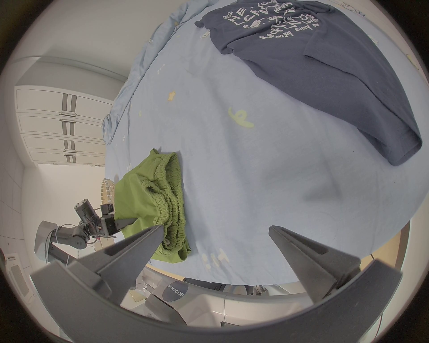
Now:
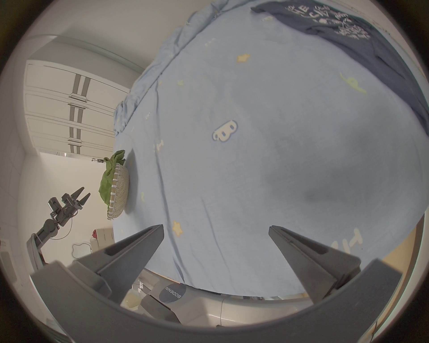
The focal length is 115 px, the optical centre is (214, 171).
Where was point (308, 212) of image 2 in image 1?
[187, 227]
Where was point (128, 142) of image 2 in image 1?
[114, 157]
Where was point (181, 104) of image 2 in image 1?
[139, 136]
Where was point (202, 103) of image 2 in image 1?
[147, 141]
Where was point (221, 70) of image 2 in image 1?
[158, 109]
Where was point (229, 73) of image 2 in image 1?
[160, 114]
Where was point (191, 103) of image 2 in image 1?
[143, 138]
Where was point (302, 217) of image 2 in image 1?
[185, 230]
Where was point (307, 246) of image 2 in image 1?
on the gripper
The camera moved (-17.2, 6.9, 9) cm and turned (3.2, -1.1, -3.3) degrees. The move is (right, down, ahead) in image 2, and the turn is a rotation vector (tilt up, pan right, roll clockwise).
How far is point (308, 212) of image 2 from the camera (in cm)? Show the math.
Match in image 1: (187, 227)
Lens distortion: too large to triangulate
Depth ≈ 11.5 cm
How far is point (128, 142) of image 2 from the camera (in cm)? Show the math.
Match in image 1: (114, 157)
Lens distortion: too large to triangulate
Depth ≈ 58.3 cm
